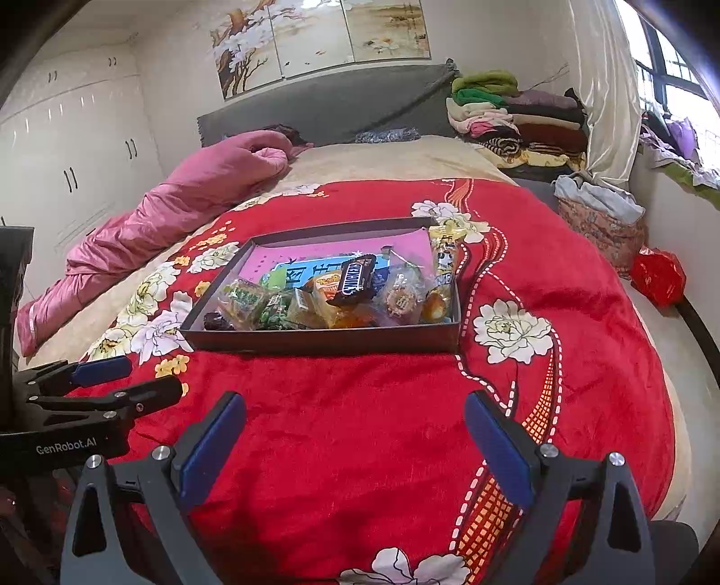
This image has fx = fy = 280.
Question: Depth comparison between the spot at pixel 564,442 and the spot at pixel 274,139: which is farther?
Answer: That would be the spot at pixel 274,139.

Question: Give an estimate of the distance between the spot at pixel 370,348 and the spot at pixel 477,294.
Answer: It comes to 134 millimeters.

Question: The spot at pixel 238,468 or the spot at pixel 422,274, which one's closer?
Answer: Pretty sure it's the spot at pixel 238,468.

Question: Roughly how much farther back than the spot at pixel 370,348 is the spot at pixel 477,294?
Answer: 37 millimeters farther.

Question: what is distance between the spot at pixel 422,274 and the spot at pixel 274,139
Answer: 1388 millimeters or so.

